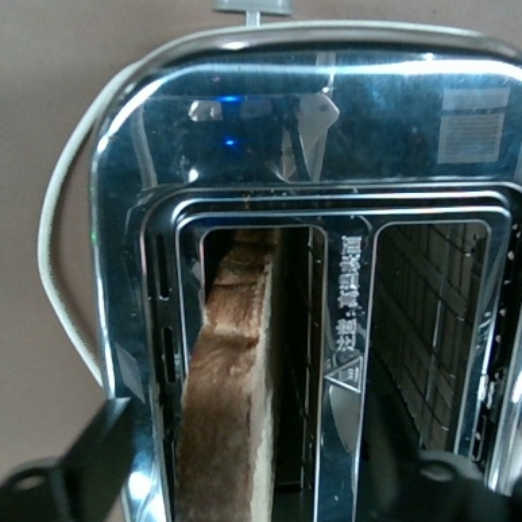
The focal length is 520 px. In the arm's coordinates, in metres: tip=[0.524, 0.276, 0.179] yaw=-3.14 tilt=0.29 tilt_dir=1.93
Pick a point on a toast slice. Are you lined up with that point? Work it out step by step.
Toast slice: at (228, 410)
Going straight down, the gripper lands at: (253, 417)
Gap right in the image ≈ -0.006 m
Gap up in the image ≈ 0.025 m
Image right, in the arm's axes = (cos(yaw), sin(yaw)) = (cos(-3.14), sin(-3.14)) = (-1.000, -0.002)
Image up, in the arm's axes = (-sin(yaw), cos(yaw)) = (0.002, -1.000)
Move = gap right × image right + gap up × image up = -0.006 × (-1.000, -0.002) + 0.025 × (0.002, -1.000) = (0.006, -0.025) m
Goal = tip + move = (0.524, 0.276) + (0.006, -0.025) = (0.530, 0.251) m
Distance to move = √(0.006² + (-0.025)²) = 0.026 m
Lined up (within 0.02 m)? 0.026 ≥ 0.02, so no
